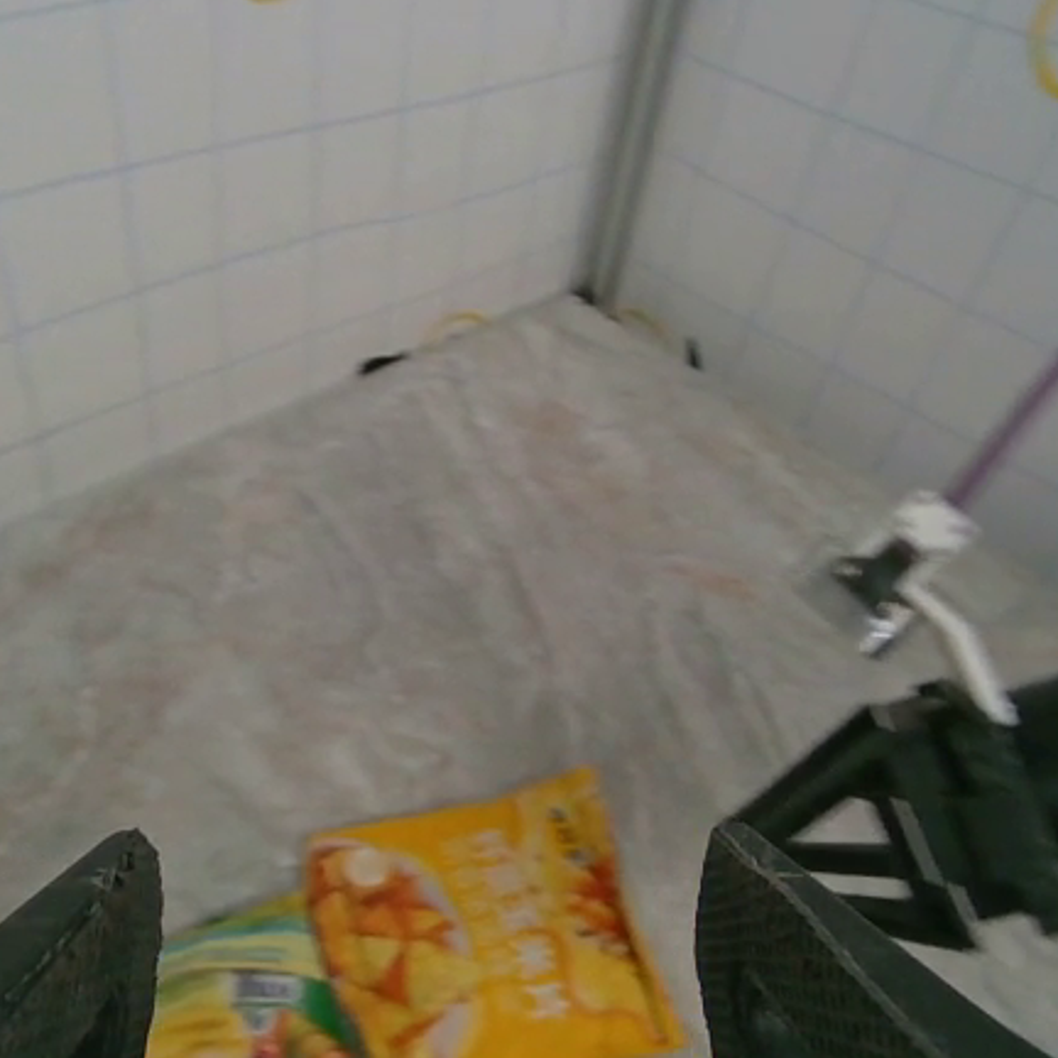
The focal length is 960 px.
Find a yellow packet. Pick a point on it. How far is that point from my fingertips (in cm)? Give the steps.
Where the fingertips would meet: pixel (429, 879), depth ~ 9.6 cm
Yellow packet: pixel (486, 958), depth ~ 40.8 cm
Ahead = object depth - fingertip depth = 40.8 - 9.6 = 31.2 cm
Right of the fingertips ~ 2.9 cm
Down from the fingertips ~ 14.2 cm
Total distance = sqrt(ahead**2 + right**2 + down**2) = sqrt(31.2**2 + 2.9**2 + 14.2**2) = 34.4 cm
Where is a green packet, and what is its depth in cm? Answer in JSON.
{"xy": [248, 1044], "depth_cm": 37.4}
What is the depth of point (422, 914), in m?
0.422
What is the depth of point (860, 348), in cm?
73.8
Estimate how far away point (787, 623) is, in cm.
59.5
